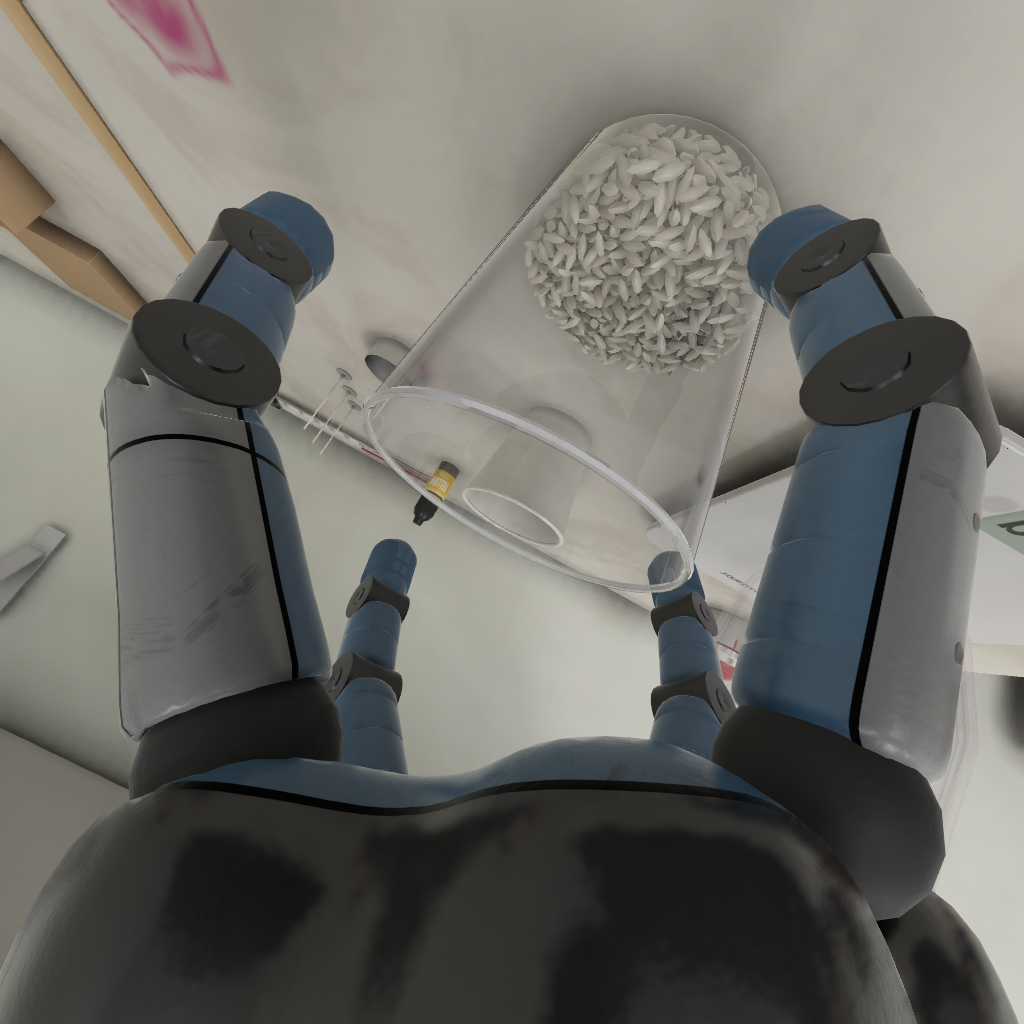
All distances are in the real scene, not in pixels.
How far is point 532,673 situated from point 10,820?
1.589 ft

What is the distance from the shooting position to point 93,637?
49.3 centimetres

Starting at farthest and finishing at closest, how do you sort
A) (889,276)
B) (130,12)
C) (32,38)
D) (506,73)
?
(32,38) > (130,12) > (506,73) > (889,276)

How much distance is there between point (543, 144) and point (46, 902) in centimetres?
19.0

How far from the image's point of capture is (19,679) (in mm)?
472

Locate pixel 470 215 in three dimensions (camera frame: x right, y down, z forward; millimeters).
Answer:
(-17, -121, 181)

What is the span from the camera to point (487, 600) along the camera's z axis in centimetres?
58.3

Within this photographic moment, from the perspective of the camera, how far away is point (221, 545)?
4.8cm

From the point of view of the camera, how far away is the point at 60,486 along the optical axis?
20.46 inches

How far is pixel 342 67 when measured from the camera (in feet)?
0.501

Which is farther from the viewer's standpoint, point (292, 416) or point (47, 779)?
point (292, 416)

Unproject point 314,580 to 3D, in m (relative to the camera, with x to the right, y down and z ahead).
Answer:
(-0.243, 0.084, 0.549)

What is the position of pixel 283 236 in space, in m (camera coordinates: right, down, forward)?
(-0.044, -0.053, 0.085)

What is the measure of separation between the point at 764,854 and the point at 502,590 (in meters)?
0.571

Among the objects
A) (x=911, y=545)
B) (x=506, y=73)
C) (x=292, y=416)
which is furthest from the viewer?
(x=292, y=416)

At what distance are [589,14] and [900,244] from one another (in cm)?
10.2

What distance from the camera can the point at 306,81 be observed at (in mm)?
163

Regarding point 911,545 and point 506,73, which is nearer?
point 911,545

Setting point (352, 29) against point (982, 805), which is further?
point (982, 805)

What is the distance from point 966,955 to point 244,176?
1.081 feet

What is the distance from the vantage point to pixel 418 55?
0.138 metres

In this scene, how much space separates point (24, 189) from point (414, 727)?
590 mm

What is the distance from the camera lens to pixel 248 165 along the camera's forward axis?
0.216m
